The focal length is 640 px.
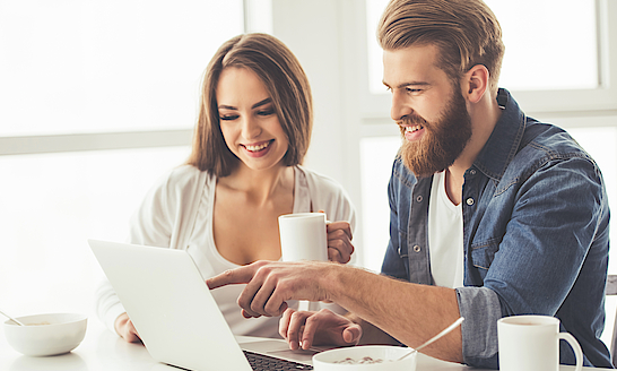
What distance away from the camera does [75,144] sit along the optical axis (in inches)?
90.8

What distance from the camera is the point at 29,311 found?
229 centimetres

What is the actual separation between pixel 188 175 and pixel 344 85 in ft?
3.11

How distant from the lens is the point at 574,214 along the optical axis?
46.7 inches

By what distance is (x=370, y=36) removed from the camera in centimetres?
268

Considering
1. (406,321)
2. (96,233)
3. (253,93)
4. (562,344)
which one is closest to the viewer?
(406,321)

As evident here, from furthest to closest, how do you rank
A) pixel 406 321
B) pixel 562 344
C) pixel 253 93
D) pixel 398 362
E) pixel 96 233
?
pixel 96 233 → pixel 253 93 → pixel 562 344 → pixel 406 321 → pixel 398 362

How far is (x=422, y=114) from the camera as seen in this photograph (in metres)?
1.47

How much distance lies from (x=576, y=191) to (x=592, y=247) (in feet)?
0.70

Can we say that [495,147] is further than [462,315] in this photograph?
Yes

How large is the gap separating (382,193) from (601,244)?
1.49 metres

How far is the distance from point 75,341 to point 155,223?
1.69 feet

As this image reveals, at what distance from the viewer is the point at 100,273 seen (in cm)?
240

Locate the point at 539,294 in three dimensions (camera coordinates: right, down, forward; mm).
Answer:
(418, 197, 1149)

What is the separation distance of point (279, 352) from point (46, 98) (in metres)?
1.51

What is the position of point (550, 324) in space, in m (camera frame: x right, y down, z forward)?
(0.34, 0.19, 0.89)

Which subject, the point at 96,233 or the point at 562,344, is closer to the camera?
the point at 562,344

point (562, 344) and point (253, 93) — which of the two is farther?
point (253, 93)

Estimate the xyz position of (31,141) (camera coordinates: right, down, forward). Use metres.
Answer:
(-0.96, -0.15, 2.22)

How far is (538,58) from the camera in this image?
301 centimetres

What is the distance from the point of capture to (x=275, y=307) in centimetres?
107

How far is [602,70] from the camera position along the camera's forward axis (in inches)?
120

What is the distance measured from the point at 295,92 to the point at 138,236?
606mm
